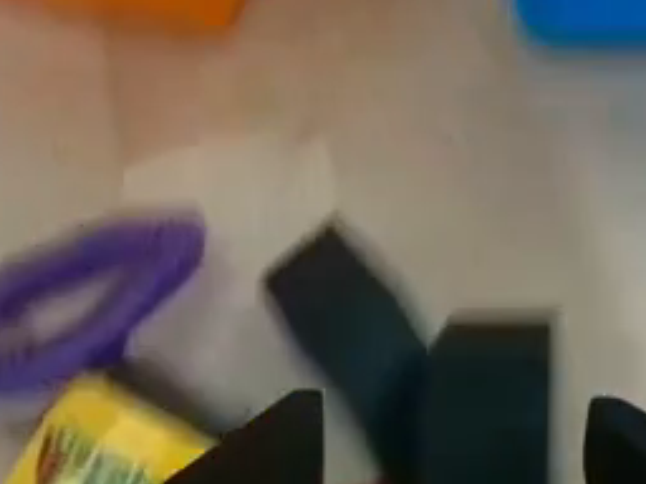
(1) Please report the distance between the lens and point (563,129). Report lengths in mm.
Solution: 175 mm
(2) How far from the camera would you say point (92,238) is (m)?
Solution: 0.169 m
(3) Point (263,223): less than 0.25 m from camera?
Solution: yes
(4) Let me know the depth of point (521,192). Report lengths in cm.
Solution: 17.0 cm
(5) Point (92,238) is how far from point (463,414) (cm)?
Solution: 8.8 cm
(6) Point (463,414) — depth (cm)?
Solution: 11.9 cm
